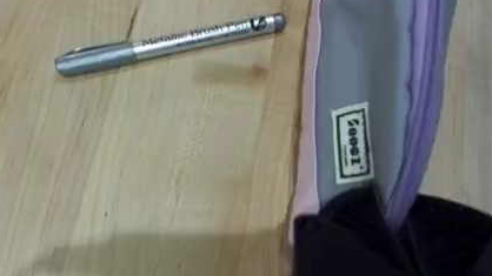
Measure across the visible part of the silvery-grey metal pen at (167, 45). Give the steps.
True size ≈ 14.2 cm
Endpoints: (55, 66), (285, 23)
Apparent size = sqrt((285 - 55)^2 + (66 - 23)^2) = 234 px
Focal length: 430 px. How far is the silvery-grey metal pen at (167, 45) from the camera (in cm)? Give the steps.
Distance from the camera = focal length * true size / apparent size = 430 * 14.2 / 234 = 26.1 cm
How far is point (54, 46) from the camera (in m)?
0.262
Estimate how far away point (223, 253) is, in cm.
24.6
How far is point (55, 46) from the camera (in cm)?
26.2
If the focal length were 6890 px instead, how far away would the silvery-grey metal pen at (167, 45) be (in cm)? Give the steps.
Distance from the camera = focal length * true size / apparent size = 6890 * 14.2 / 234 = 418.1 cm
